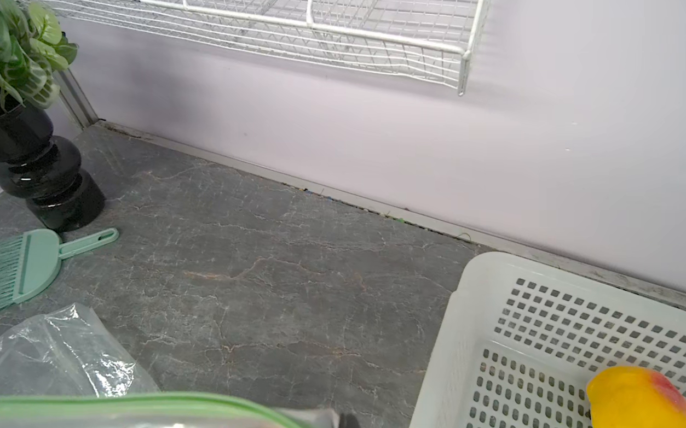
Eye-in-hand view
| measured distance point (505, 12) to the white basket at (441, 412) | 33.3 centimeters |
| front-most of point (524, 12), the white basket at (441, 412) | the white basket at (441, 412) |
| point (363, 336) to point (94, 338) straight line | 32.0 centimeters |
